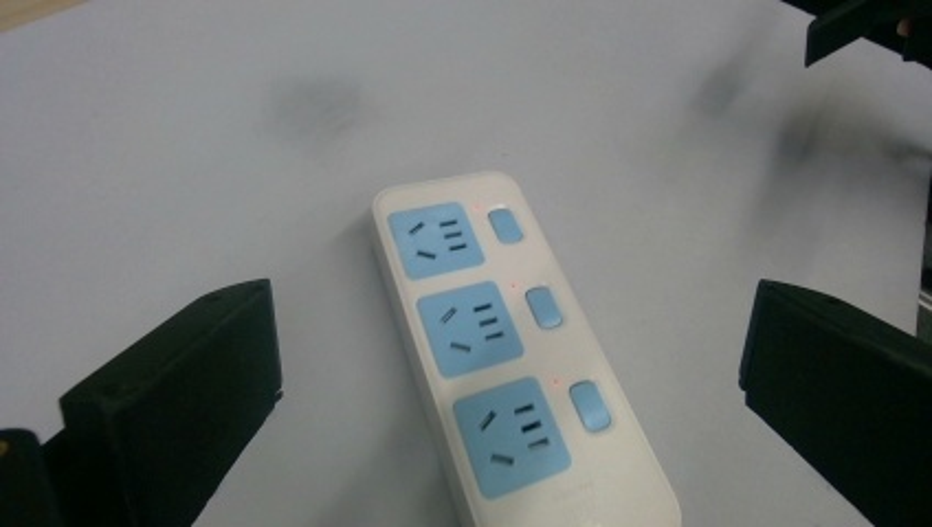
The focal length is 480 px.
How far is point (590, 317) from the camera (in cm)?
23.1
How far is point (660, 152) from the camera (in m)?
0.300
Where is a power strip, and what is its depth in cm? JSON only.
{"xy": [548, 457], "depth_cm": 16.5}
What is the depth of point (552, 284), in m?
0.202
